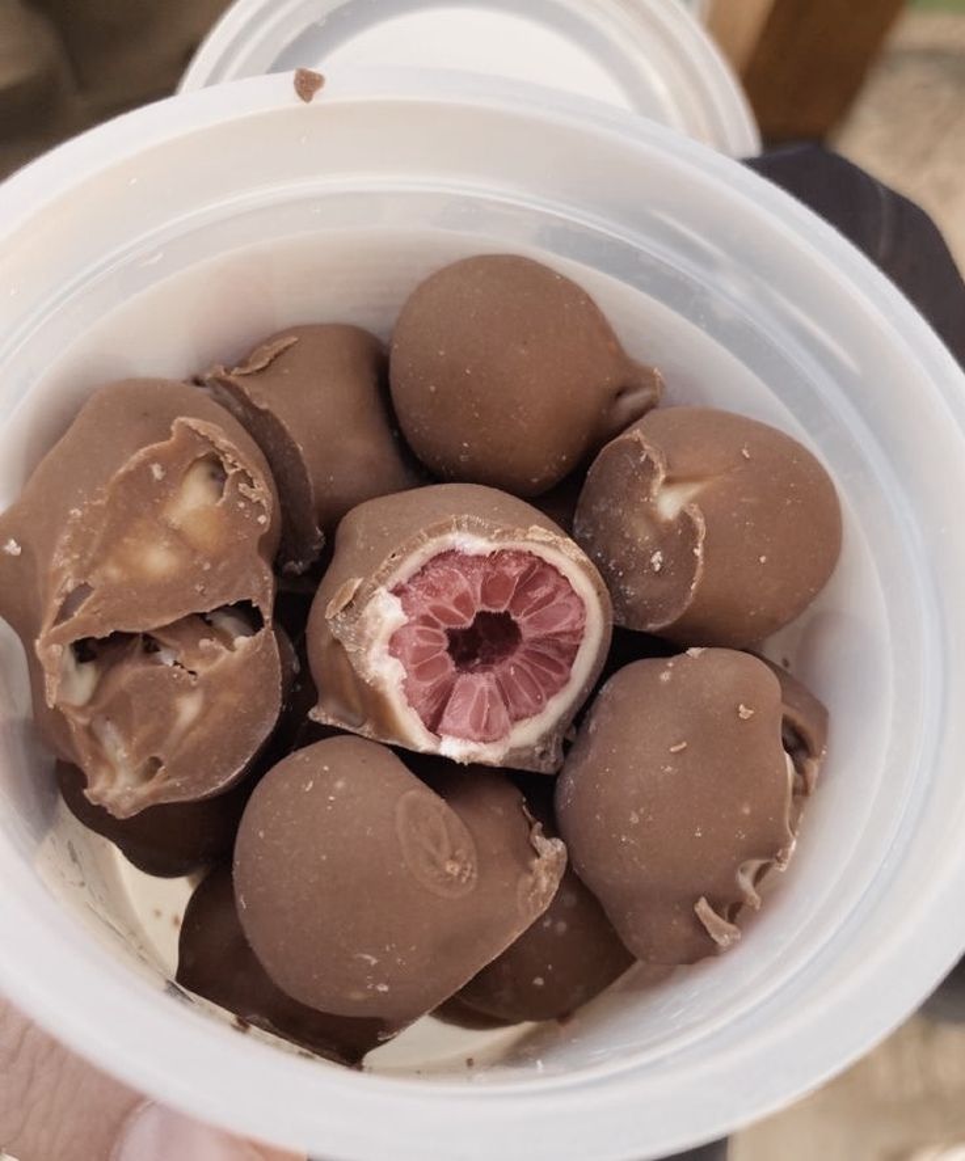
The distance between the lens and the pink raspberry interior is 18.1 centimeters.
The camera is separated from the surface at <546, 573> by 17.5 centimeters.
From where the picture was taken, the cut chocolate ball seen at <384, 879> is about 16.1 centimeters away.
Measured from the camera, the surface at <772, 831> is 17.0 centimeters away.
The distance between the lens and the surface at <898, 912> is 16.4 centimeters.
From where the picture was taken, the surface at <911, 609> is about 18.1 centimeters away.
